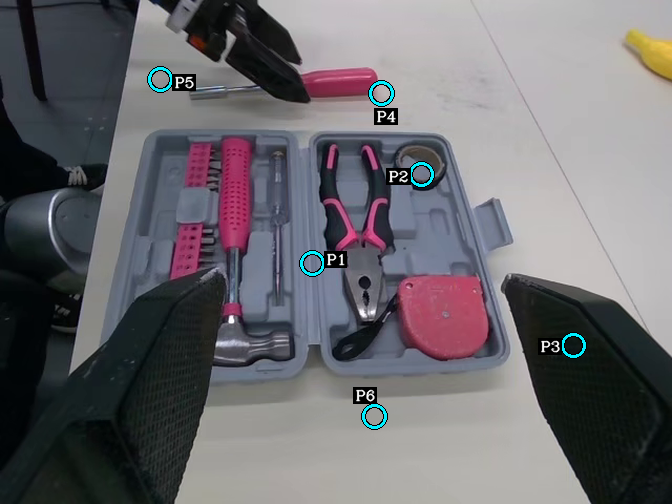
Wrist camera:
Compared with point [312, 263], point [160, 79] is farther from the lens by 106 mm.
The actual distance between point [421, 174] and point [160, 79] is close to 259 mm.
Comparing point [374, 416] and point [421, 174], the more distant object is point [421, 174].
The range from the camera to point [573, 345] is 73 mm.
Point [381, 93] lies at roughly 400 mm from the camera.
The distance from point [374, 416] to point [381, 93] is 300 mm.
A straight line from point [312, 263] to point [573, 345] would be 211 mm long.
